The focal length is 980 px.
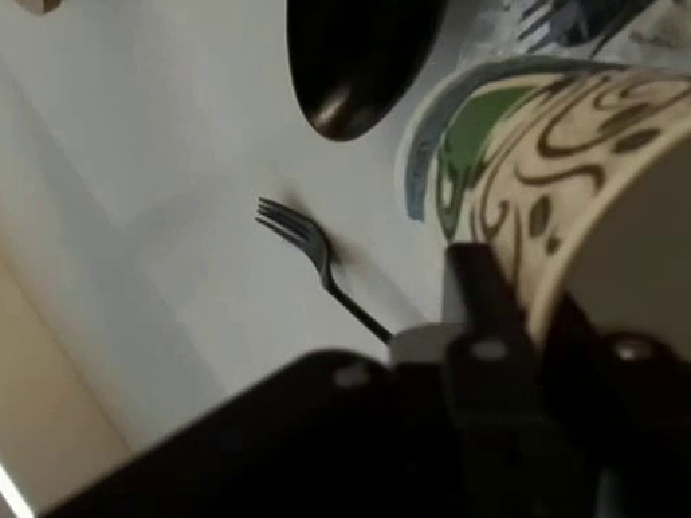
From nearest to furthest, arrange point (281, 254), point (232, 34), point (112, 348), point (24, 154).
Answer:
point (232, 34)
point (281, 254)
point (24, 154)
point (112, 348)

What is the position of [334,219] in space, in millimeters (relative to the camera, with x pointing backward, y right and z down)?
(-452, -5, -18)

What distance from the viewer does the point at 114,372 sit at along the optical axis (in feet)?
2.860

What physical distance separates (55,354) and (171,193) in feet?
1.468

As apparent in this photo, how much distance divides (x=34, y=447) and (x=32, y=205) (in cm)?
27.6

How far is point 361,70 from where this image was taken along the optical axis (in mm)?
323

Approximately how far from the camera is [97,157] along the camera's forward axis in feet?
2.096

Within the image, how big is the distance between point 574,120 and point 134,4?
14.55 inches

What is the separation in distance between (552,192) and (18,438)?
0.893m

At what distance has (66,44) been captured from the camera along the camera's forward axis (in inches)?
22.91

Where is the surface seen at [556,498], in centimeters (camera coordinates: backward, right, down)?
(-9.4, 2.0, 2.2)

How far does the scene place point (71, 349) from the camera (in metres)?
0.949

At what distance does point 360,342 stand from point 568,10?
26.2cm

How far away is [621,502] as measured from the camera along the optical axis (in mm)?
113

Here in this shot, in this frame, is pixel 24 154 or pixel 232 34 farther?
pixel 24 154

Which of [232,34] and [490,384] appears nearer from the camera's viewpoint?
[490,384]

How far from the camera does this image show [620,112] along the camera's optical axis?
0.517 ft

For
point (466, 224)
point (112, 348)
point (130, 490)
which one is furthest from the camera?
point (112, 348)

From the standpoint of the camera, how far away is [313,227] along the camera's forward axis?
464 millimetres

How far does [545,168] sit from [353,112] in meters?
0.177

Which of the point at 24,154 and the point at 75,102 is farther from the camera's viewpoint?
the point at 24,154

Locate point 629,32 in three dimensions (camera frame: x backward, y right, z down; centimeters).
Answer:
(-24.9, 7.2, -5.7)

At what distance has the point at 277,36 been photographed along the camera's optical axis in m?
0.409
